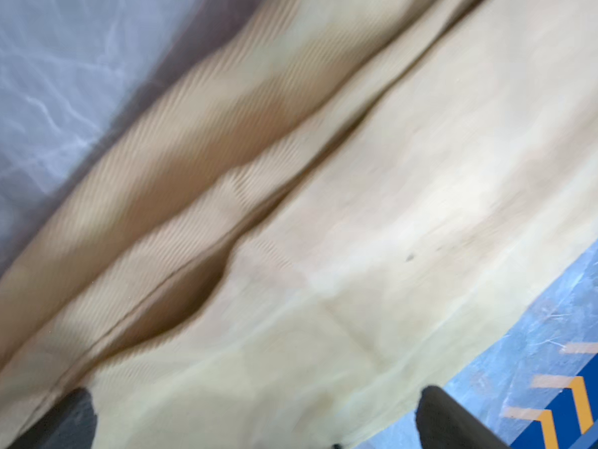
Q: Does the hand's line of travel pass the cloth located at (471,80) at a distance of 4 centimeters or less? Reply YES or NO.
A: NO
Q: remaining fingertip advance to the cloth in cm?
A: 4.3 centimeters
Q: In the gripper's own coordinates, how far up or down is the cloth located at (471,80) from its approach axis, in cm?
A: up by 7.6 centimeters
